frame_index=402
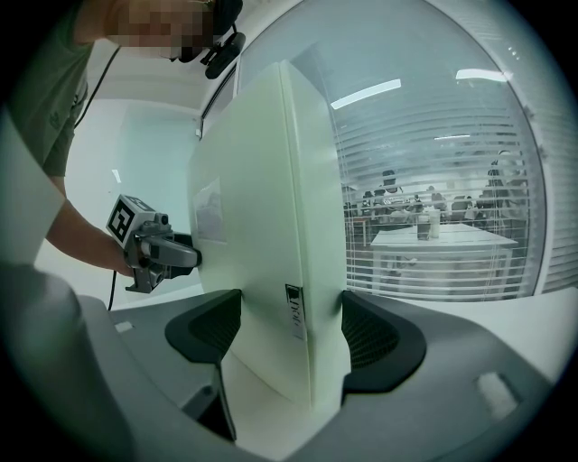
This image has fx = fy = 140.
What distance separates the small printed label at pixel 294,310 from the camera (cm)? 7.0 centimetres
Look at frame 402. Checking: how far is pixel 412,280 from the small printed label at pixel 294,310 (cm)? 34.9 centimetres
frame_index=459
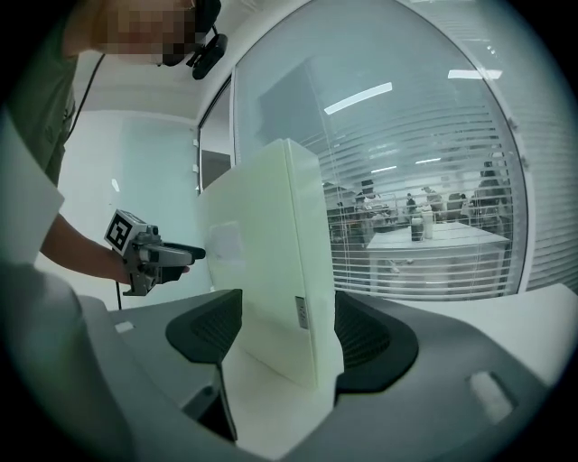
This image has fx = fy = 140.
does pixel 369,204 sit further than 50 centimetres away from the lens no
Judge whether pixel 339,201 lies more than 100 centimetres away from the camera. no
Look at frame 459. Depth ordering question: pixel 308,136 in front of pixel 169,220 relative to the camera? yes
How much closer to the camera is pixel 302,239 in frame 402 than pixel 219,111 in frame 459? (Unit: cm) 98.6 centimetres
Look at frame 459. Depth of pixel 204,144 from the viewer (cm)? 116.6 centimetres
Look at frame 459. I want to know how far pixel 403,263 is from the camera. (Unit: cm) 28.7 centimetres
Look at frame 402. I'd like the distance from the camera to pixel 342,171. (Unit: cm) 34.8 centimetres
